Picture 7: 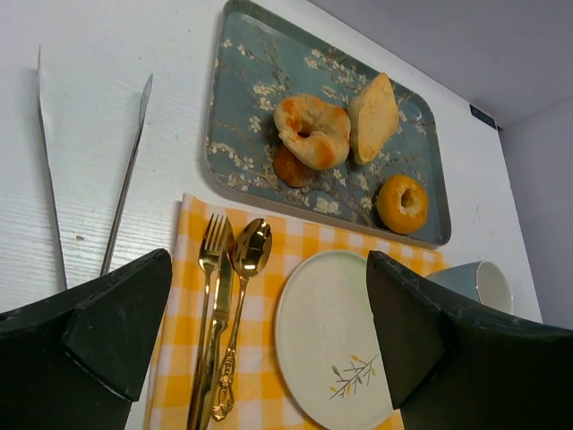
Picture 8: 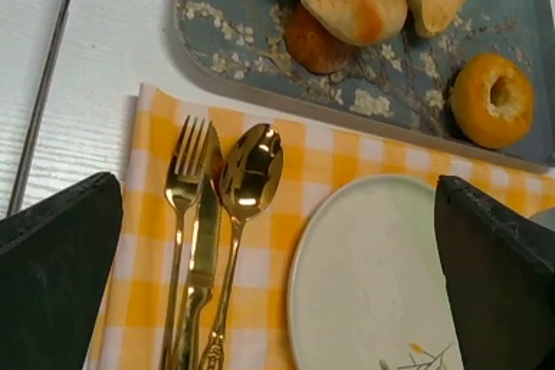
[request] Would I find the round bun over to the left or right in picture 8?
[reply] right
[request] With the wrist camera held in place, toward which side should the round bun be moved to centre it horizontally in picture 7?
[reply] left
